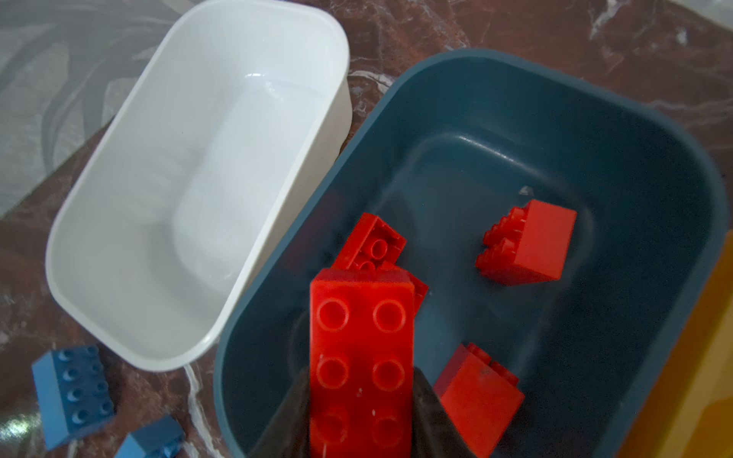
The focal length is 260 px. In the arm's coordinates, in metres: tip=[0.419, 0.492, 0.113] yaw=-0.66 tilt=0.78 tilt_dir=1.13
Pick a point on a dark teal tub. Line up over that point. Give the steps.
Dark teal tub: pixel (594, 118)
Going straight down, the gripper lands at: (353, 378)
Error right in the image ≈ 0.123 m
Error up in the image ≈ 0.113 m
Image right, in the arm's axes = (cos(yaw), sin(yaw)) = (cos(-0.66), sin(-0.66)) = (0.790, -0.613)
Image up, in the arm's axes = (-sin(yaw), cos(yaw)) = (0.613, 0.790)
Move = error right × image right + error up × image up = 0.123 × (0.790, -0.613) + 0.113 × (0.613, 0.790) = (0.166, 0.014) m
Target = tip + move = (0.419, 0.492) + (0.166, 0.014) = (0.585, 0.506) m
Length of the move = √(0.166² + 0.014²) = 0.167 m
Lined up before moving (within 0.02 m)? 0.167 ≥ 0.02, so no
